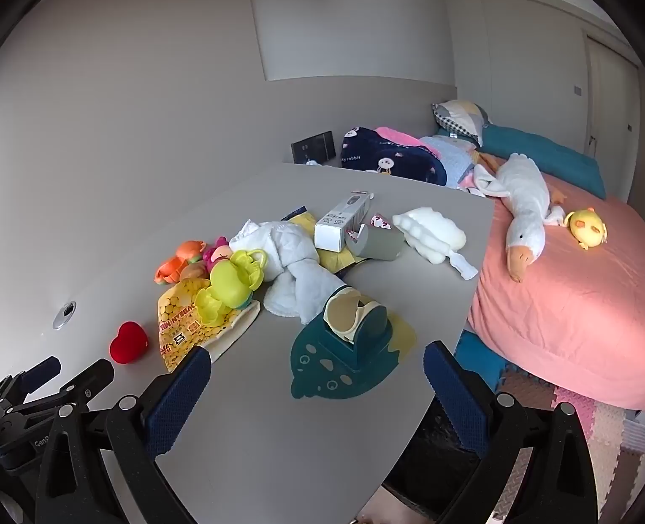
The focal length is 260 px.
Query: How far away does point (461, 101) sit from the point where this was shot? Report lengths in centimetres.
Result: 149.5 cm
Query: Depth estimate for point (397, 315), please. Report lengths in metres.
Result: 0.215 m
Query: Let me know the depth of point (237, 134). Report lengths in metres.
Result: 0.493 m
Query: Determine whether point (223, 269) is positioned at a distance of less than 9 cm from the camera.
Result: No
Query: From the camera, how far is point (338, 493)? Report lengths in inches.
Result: 4.3 in
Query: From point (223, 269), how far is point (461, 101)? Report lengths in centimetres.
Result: 212.4 cm
